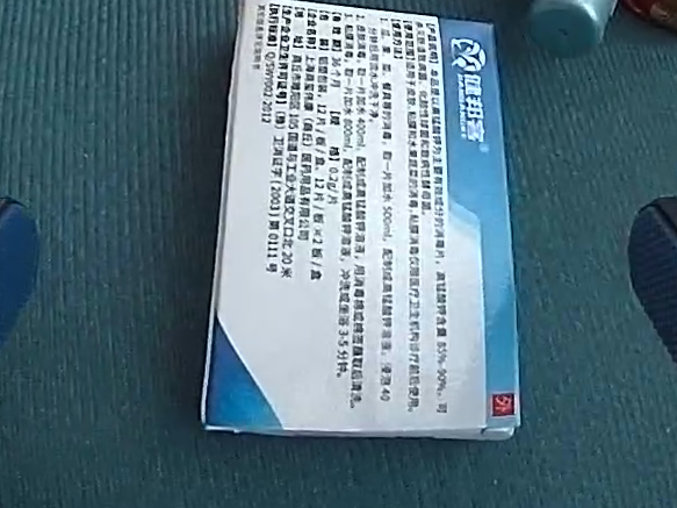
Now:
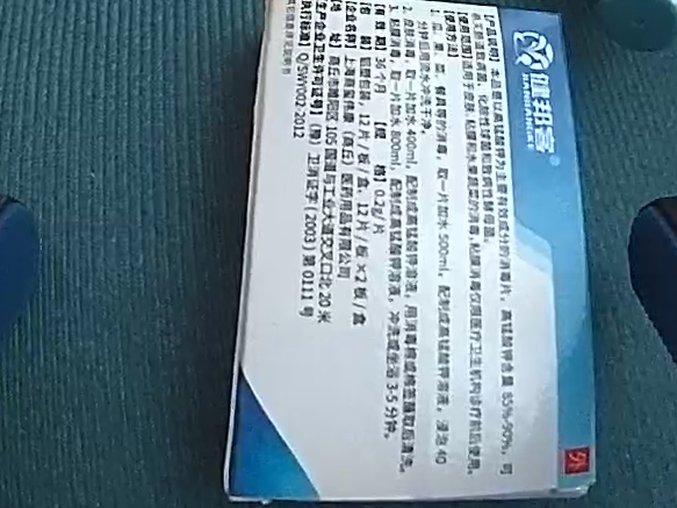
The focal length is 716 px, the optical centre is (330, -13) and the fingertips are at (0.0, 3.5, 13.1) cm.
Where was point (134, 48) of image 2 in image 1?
[121, 45]
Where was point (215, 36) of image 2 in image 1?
[193, 36]
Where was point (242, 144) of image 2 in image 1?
[217, 129]
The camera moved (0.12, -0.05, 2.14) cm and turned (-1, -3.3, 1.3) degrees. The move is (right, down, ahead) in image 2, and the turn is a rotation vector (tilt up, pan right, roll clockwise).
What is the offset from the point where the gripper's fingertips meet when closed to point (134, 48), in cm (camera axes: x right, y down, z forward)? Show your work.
Match in image 1: (121, 45)
Lens distortion: small
Corrected for the turn = (121, 45) rotated by (1, 3.3, -1.3) degrees = (166, 36)
Shift in x = 166 - 134 = 32 px
Pixels from centre = 166 - 330 = -164 px
Depth = (focal length * move right - pixels from centre * move ahead) / shift = (716 * 0.12 - (-164) * 2.14) / 32 = (85.92 - (-350.96)) / 32 = 436.88 / 32 = 13.7 cm
Right of the camera ~ -3.9 cm
Down from the camera ~ 1.2 cm
From the fingertips = (right, down, depth) - fingertips = (-3.9, 1.2, 13.7) - (0.0, 3.5, 13.1) = (-3.9, -2.3, 0.6) cm
Between the fingers? no
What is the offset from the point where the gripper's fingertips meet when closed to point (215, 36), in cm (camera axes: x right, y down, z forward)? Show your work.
Match in image 1: (193, 36)
Lens distortion: small
Corrected for the turn = (193, 36) rotated by (1, 3.3, -1.3) degrees = (236, 26)
Shift in x = 236 - 215 = 21 px
Pixels from centre = 236 - 330 = -94 px
Depth = (focal length * move right - pixels from centre * move ahead) / shift = (716 * 0.12 - (-94) * 2.14) / 21 = (85.92 - (-201.16)) / 21 = 287.08 / 21 = 13.7 cm
Right of the camera = (x - centre x) * depth / focal length = (215 - 330) * 13.7 / 716 = -2.2 cm
Down from the camera = (y - centre y) * depth / focal length = (36 - (-13)) * 13.7 / 716 = 0.9 cm
From the fingertips = (right, down, depth) - fingertips = (-2.2, 0.9, 13.7) - (0.0, 3.5, 13.1) = (-2.2, -2.6, 0.6) cm
Between the fingers? no
